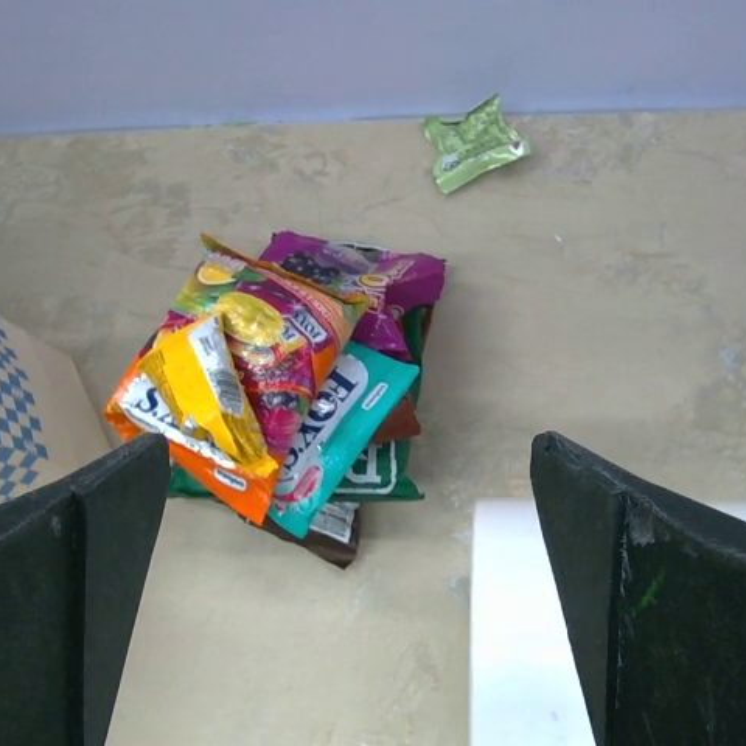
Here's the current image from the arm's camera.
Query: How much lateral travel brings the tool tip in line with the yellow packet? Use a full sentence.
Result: Measured sideways from the fingers, the position of the yellow packet is 9.5 centimeters to the left.
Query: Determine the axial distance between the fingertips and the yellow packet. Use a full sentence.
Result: In the gripper's forward direction, the gap from the tips to the yellow packet measures 15.4 centimeters.
